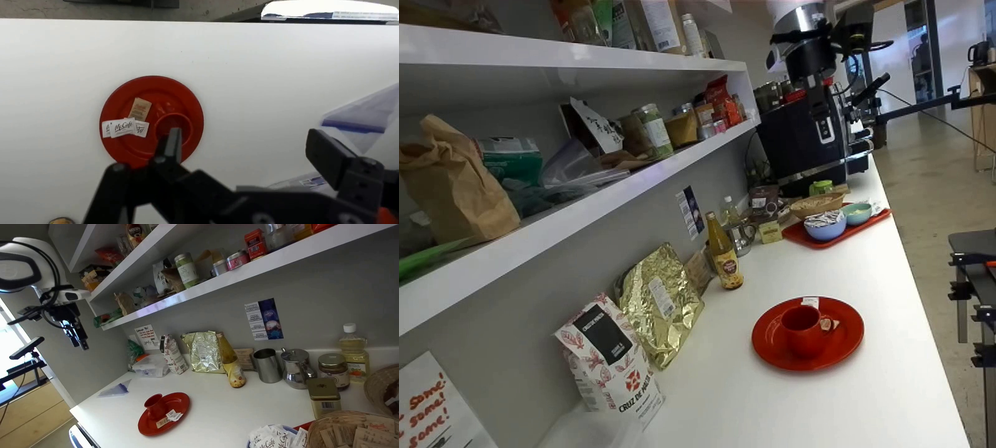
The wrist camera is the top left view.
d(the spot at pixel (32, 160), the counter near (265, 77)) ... 24.7 in
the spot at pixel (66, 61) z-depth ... 20.2 in
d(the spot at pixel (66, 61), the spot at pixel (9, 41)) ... 4.3 in
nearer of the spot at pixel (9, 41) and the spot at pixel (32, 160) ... The spot at pixel (9, 41)
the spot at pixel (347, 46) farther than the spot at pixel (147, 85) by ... 4.6 in
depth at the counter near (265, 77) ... 24.9 in
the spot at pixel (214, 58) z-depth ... 23.1 in
